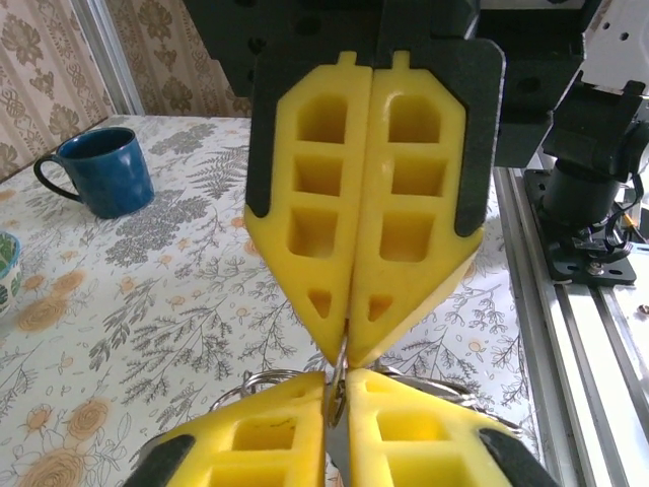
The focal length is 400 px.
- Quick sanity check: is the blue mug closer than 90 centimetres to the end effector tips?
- Yep
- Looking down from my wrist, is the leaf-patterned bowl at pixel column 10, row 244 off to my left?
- Yep
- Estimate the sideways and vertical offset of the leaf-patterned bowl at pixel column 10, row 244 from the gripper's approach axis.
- Left 30.9 centimetres, down 9.3 centimetres
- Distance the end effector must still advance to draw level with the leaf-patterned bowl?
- 26.9 centimetres
